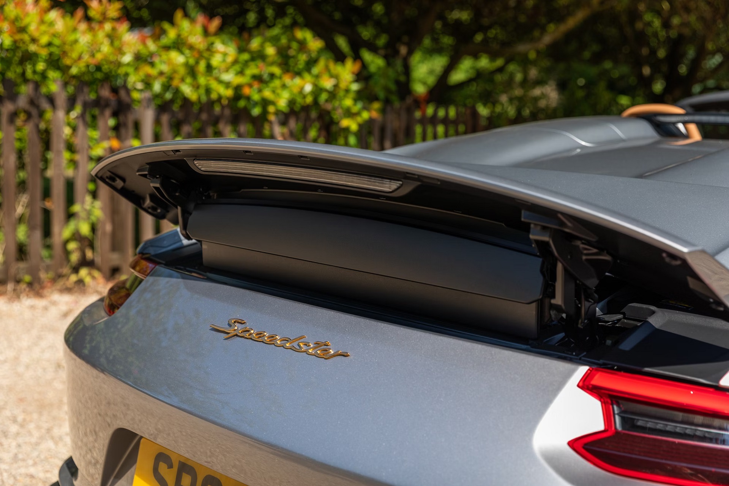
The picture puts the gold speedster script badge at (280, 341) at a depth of 1.77m.
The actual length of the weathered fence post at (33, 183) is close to 0.91m.
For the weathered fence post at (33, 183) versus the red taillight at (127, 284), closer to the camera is the red taillight.
